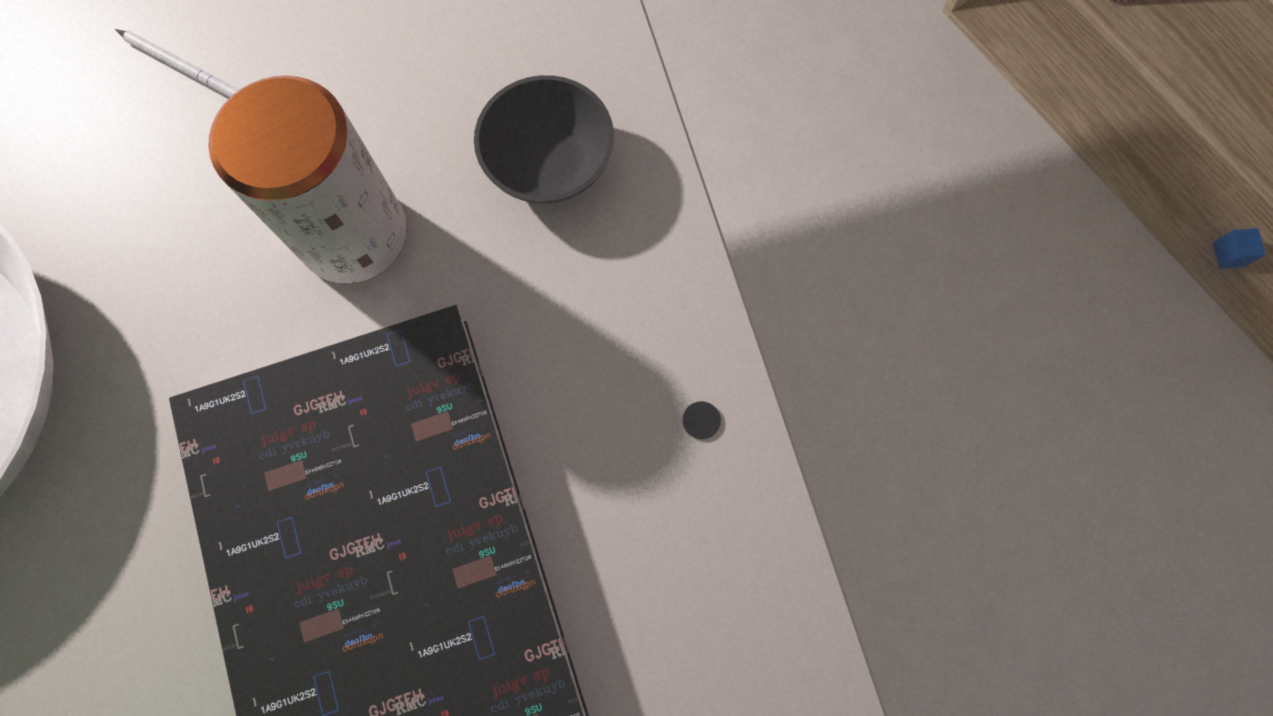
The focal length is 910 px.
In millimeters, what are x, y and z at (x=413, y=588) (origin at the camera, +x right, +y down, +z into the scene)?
(-113, 117, 461)

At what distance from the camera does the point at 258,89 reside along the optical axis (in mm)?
435

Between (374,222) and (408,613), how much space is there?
0.207m

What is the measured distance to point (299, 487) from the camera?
47.5 centimetres

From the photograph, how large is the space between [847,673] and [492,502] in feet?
0.680

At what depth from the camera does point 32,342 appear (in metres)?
0.525

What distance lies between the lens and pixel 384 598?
460 mm

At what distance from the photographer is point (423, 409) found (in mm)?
486

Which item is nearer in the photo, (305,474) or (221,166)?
(221,166)

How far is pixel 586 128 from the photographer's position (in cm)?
55.3

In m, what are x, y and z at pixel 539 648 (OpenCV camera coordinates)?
(-0.048, 0.145, 0.453)

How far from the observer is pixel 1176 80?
1.245m

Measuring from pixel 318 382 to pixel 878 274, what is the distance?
108.6cm

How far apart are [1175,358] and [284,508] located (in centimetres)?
135.1

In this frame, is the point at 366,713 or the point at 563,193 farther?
the point at 563,193

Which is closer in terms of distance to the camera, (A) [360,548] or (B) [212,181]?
(A) [360,548]

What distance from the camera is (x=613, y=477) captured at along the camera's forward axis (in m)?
0.506
